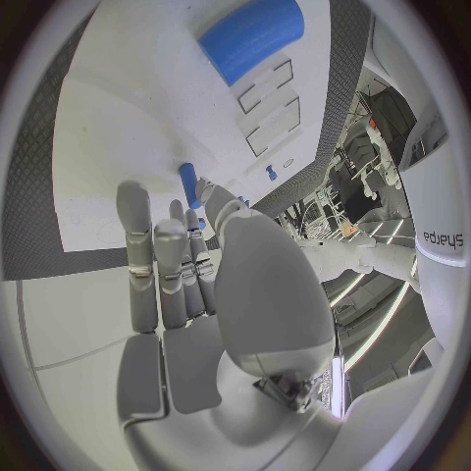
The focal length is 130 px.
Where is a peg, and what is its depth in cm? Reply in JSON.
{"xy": [188, 185], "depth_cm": 12.7}
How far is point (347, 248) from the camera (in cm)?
33.0
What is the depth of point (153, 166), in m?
0.118
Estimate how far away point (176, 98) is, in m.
0.077
